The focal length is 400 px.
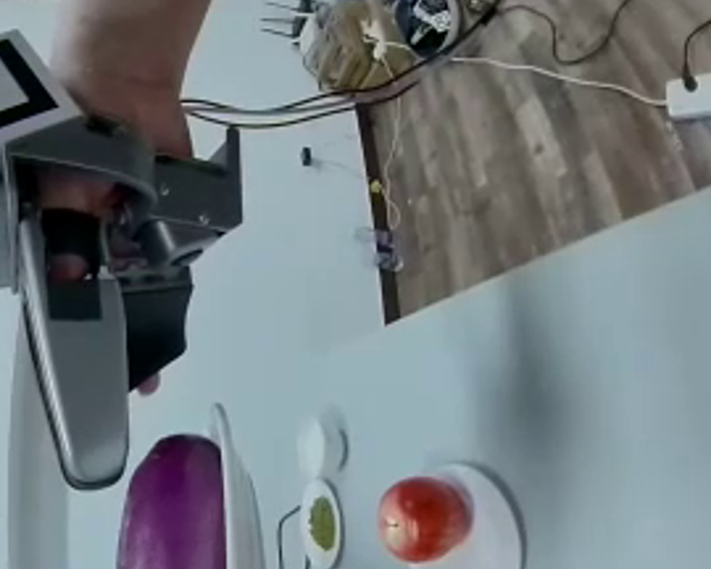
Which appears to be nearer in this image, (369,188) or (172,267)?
(172,267)

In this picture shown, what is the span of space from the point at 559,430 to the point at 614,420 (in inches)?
1.82

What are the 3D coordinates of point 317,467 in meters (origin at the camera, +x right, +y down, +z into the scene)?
(-0.048, 0.265, 0.541)

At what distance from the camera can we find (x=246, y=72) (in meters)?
2.032

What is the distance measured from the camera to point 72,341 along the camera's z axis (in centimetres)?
11.5

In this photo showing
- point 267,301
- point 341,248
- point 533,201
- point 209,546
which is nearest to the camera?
point 209,546

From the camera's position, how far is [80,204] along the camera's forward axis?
14.0 centimetres

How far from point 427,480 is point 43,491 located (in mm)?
1239

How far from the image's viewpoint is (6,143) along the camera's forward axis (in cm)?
11.2

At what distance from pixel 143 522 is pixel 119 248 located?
13.2cm

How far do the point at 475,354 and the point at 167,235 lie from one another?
11.93 inches

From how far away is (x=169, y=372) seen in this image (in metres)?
1.233

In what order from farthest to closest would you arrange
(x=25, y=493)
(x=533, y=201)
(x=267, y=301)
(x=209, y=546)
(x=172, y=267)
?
(x=267, y=301), (x=533, y=201), (x=25, y=493), (x=172, y=267), (x=209, y=546)

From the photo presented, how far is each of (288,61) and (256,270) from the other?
1351 mm

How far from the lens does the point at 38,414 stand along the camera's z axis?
96.5 centimetres

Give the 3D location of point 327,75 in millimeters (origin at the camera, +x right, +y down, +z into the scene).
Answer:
(-107, -1133, 2202)

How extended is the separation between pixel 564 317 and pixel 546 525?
161 millimetres

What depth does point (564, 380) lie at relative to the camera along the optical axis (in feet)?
0.979

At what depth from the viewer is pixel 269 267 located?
5.204 ft

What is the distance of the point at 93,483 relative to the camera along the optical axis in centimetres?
10.7

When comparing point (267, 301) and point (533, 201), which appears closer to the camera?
point (533, 201)

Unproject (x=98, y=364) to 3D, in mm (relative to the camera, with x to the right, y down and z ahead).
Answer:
(-89, 24, 119)
